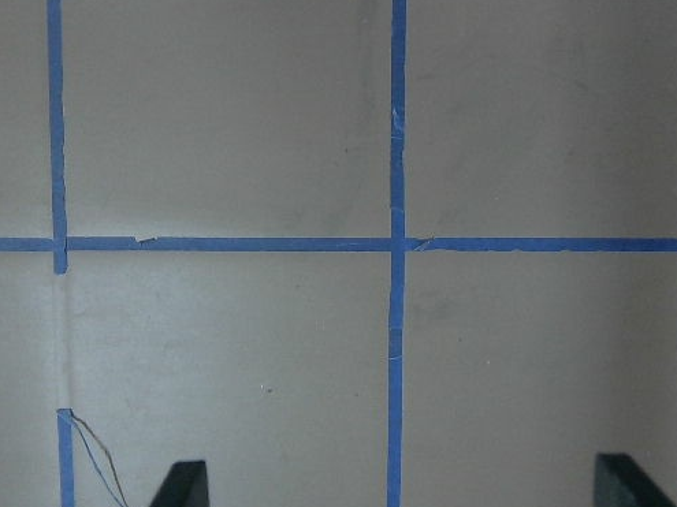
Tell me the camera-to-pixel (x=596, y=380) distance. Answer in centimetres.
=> 47.5
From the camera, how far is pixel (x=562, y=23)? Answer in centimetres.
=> 44.4
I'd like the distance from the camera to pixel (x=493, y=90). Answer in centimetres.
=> 45.0
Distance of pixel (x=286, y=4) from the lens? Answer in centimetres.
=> 44.5
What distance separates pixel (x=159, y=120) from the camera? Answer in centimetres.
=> 45.6
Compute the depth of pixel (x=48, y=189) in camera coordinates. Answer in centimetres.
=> 46.3
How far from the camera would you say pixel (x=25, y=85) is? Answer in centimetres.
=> 45.4
